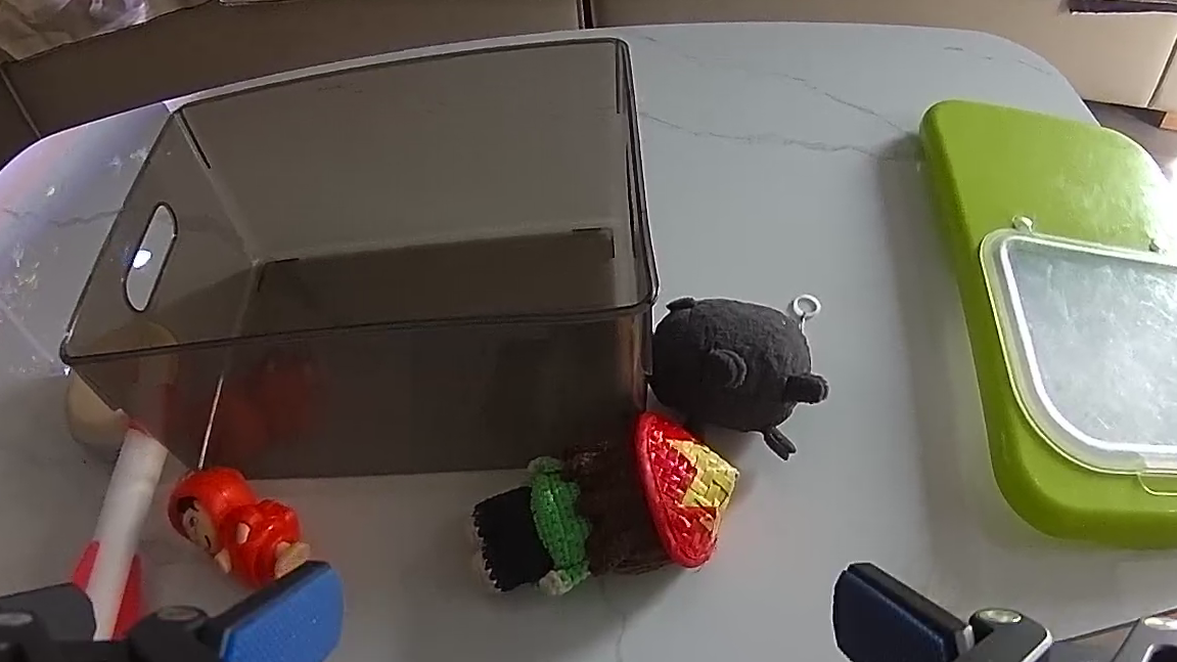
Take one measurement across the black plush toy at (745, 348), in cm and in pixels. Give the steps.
Physical span ≈ 6.6 cm
Edges: (718, 425), (761, 305)
Span in the image = √((761 − 718)² + (425 − 305)²) = 127 px
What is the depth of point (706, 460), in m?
0.354
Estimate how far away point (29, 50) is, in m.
0.959
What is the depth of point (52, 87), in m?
1.040
